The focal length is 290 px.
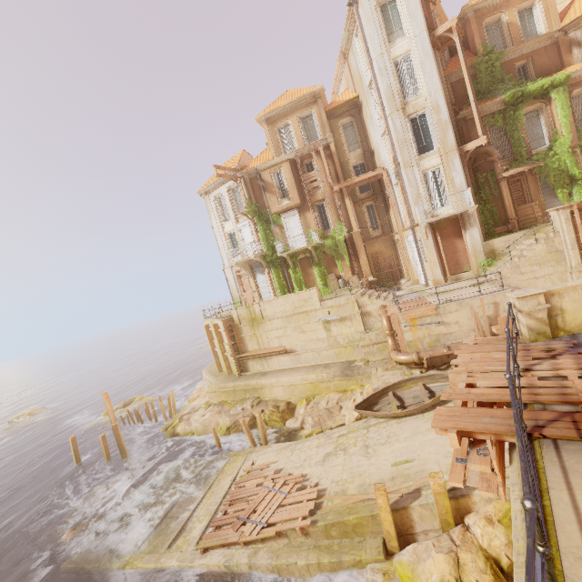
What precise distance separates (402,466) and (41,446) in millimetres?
41380

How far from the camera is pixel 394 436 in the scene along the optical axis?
13.1 m

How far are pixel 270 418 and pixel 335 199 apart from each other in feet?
60.9

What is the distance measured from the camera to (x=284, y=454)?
16078 mm

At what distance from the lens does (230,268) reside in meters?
30.5

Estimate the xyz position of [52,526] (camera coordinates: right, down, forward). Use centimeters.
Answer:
(-1460, 1443, 1780)

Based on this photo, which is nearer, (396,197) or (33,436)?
(396,197)

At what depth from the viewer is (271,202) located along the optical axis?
2658 centimetres

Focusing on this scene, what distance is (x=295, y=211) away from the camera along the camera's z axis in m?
26.4

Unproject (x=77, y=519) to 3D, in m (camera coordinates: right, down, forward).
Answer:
(-12.72, 13.64, 17.36)

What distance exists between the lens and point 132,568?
1219 centimetres

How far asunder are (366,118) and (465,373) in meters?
24.7

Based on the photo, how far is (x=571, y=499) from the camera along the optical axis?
10.3 ft

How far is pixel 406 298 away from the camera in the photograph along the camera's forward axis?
19781 mm

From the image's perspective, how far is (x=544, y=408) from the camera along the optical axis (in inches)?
182

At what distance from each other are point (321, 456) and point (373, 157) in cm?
2341

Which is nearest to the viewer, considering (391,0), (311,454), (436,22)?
(311,454)

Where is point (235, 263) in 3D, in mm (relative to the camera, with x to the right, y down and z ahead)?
(-5294, -2669, 28000)

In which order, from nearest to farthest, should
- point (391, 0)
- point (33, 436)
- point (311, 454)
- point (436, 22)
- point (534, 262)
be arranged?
point (311, 454), point (534, 262), point (391, 0), point (436, 22), point (33, 436)

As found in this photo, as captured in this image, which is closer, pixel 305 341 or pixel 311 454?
pixel 311 454

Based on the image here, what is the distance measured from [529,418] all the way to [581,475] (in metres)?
1.01

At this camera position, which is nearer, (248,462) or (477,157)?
(248,462)

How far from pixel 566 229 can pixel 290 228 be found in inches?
740
